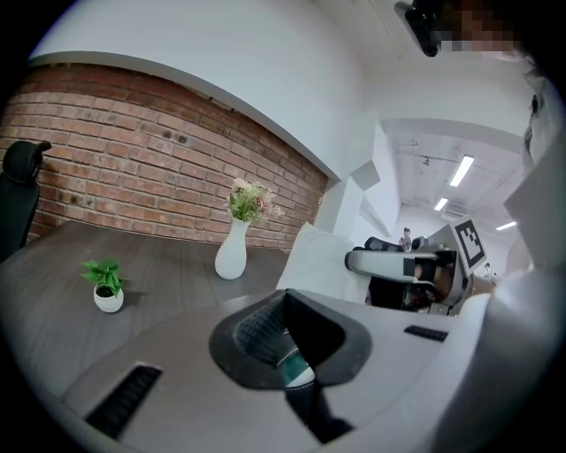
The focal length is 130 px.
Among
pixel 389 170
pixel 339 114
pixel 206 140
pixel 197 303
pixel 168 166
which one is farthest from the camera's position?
pixel 389 170

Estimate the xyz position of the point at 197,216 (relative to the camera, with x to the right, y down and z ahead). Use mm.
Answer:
(-409, -48, 573)

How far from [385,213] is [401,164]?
1550 mm

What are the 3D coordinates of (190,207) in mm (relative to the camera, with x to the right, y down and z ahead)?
(-429, -87, 543)

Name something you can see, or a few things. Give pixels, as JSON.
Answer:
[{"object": "red brick wall", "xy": [133, 168]}]

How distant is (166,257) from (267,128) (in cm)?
74.8

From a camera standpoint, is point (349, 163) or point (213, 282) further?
point (349, 163)

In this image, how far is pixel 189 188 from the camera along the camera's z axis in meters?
0.518

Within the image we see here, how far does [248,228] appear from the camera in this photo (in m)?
0.769

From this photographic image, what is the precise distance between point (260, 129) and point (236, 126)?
13.9 cm

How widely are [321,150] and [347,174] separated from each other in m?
0.341

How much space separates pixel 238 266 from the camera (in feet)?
1.377

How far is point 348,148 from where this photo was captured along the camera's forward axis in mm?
977

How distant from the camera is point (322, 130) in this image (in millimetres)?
753

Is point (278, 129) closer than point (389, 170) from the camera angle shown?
Yes

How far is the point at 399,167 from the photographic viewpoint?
2.702m

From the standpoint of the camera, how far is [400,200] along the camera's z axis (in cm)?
401.4

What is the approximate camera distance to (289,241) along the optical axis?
3.369 ft
